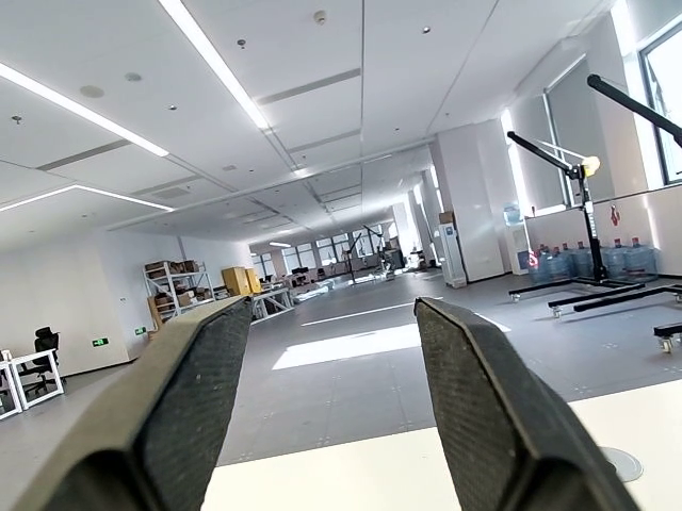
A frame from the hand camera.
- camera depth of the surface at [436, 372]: 3.5 inches
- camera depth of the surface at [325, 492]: 16.1 inches
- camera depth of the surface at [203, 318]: 2.9 inches
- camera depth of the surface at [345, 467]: 17.6 inches
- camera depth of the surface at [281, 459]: 19.8 inches
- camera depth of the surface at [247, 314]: 3.7 inches
